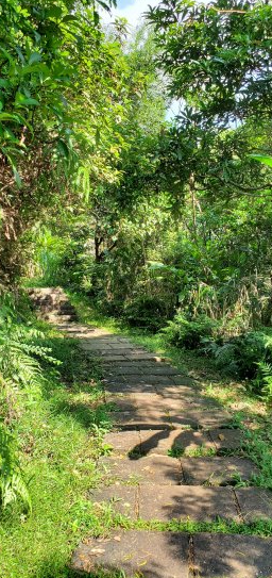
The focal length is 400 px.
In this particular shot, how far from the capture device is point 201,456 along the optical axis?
3.01m

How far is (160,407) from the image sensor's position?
393 centimetres

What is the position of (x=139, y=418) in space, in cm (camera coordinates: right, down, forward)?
(3, 116, 361)

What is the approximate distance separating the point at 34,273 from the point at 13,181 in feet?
5.40

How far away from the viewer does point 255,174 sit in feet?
15.6

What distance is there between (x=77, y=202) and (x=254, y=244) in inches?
135

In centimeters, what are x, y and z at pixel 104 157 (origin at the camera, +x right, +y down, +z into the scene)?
(-36, -150, 456)

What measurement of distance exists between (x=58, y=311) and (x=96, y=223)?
2321mm

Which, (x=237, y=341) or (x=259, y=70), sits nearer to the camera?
(x=259, y=70)

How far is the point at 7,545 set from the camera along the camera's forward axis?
76.9 inches

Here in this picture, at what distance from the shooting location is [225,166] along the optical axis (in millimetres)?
4277

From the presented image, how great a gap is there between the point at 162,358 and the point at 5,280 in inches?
123

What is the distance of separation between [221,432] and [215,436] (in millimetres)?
106

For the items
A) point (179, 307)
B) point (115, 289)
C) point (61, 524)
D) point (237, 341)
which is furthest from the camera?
point (115, 289)

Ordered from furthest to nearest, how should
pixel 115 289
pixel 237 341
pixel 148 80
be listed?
1. pixel 115 289
2. pixel 148 80
3. pixel 237 341

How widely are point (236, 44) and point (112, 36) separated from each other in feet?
8.46

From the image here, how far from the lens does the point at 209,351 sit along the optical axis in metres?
5.83

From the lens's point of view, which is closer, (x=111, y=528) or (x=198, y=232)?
(x=111, y=528)

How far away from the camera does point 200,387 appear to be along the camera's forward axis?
15.0ft

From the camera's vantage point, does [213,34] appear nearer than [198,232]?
Yes

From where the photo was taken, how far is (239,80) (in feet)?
13.4

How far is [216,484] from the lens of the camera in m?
2.64

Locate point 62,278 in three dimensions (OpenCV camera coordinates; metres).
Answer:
(-2.19, -0.31, 11.91)
